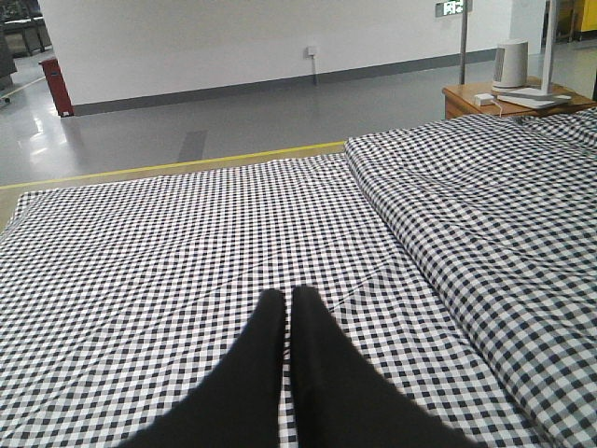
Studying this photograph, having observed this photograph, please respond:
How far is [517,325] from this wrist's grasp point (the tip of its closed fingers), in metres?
0.596

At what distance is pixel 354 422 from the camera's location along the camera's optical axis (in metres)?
0.063

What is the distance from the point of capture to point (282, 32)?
4.163m

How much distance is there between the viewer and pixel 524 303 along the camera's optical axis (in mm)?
640

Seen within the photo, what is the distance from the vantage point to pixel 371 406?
6.8 cm

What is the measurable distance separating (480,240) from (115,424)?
64.2 cm

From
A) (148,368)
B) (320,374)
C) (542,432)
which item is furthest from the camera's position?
(148,368)

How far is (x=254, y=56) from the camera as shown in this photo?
423.6 cm

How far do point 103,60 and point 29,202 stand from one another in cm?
312.4

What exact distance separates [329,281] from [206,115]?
127.72 inches

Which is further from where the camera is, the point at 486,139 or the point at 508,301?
the point at 486,139

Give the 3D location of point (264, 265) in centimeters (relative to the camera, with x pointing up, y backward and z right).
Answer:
(-12.6, -95.0, -4.8)

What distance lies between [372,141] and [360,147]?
0.044 m

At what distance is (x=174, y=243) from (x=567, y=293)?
2.565 feet

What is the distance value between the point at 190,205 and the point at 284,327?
1183 mm

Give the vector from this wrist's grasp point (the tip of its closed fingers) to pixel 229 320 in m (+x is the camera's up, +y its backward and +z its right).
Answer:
(-0.173, -0.689, -0.103)

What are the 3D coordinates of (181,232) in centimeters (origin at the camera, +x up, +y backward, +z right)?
(-6.9, -112.3, -25.8)

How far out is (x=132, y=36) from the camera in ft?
13.359

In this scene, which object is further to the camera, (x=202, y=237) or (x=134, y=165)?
(x=134, y=165)

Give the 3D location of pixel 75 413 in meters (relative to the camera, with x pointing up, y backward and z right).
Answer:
(-0.300, -0.669, -0.305)

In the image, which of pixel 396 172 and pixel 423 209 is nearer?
pixel 423 209

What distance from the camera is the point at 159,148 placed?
3.255 metres

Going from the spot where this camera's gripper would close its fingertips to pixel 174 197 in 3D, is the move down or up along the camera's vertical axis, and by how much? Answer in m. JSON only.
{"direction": "up", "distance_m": 0.051}

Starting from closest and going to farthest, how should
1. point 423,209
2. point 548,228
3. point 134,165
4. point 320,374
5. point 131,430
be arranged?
point 320,374
point 131,430
point 548,228
point 423,209
point 134,165

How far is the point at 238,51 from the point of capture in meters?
4.205

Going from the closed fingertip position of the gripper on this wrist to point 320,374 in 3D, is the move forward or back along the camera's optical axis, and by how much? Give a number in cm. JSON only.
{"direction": "back", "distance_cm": 4.3}

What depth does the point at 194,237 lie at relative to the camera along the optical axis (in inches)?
43.09
